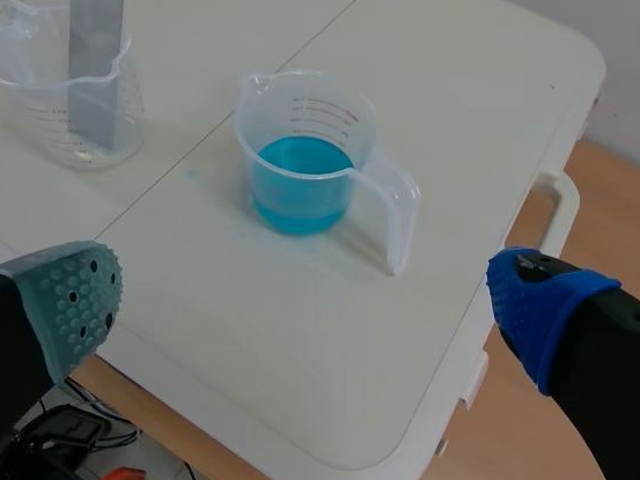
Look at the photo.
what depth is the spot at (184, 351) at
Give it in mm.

293 mm.

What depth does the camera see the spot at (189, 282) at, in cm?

31.7 cm.

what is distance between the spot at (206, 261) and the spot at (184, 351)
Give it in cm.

6.5 cm.

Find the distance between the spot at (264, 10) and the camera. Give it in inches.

18.7 in.

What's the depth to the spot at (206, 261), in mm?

326 mm.

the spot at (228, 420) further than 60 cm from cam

No.

